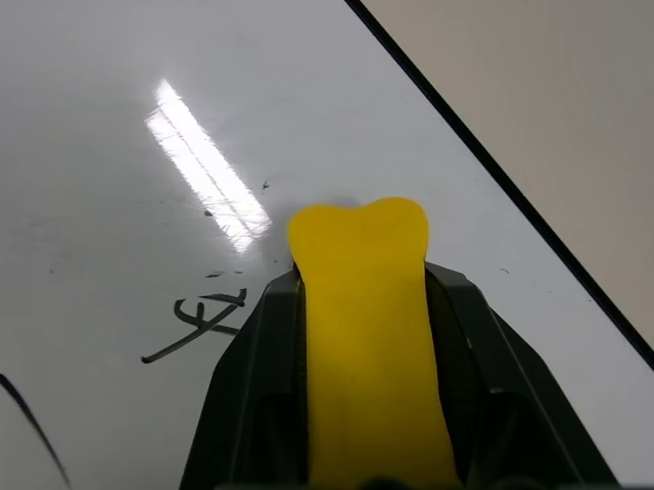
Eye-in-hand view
what depth is the yellow eraser at (363, 338) at
(in mm) Format: JSON Answer: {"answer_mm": 78}
Which of the spot at pixel (584, 246) or the spot at pixel (342, 429) is the shorter distance from the camera? Format: JSON Answer: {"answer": "spot at pixel (342, 429)"}
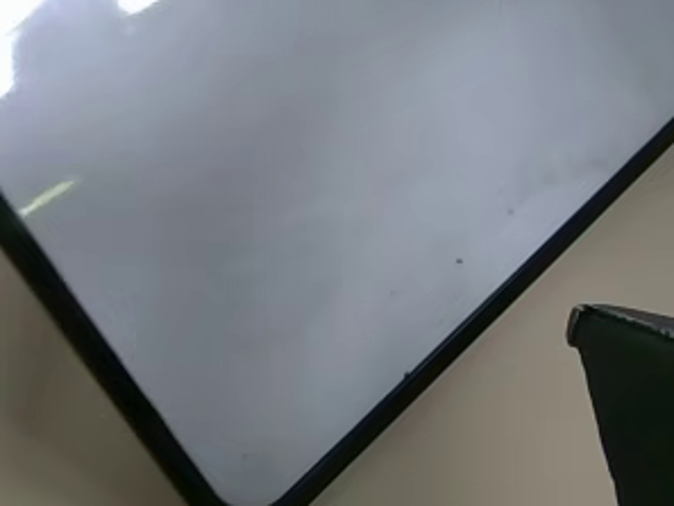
what depth is the spot at pixel (282, 425) at
(in mm) Format: JSON Answer: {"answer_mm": 142}
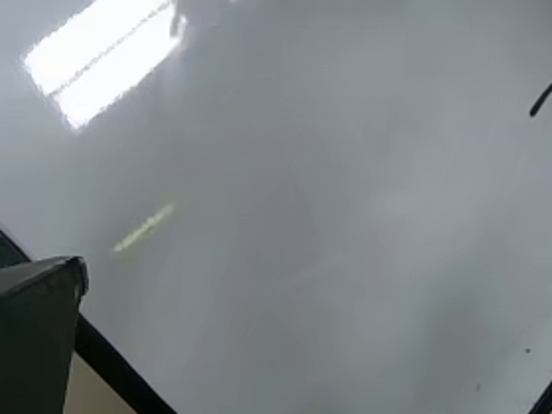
what depth is the spot at pixel (359, 308) at
(in mm) Format: JSON Answer: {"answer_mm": 149}
